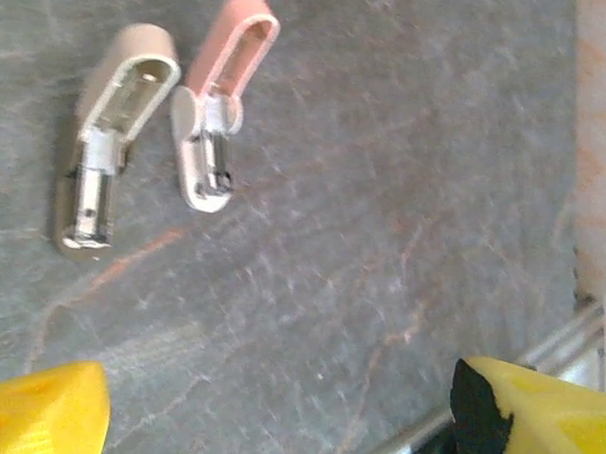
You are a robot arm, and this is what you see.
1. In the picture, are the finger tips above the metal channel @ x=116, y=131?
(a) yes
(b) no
b
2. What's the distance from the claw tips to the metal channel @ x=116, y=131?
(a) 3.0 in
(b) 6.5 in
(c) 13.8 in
b
